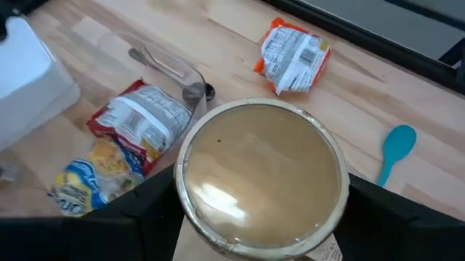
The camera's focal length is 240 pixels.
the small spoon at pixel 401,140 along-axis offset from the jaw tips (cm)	21
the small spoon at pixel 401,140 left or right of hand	right
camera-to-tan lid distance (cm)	8
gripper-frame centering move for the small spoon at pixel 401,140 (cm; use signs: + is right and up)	23, -7
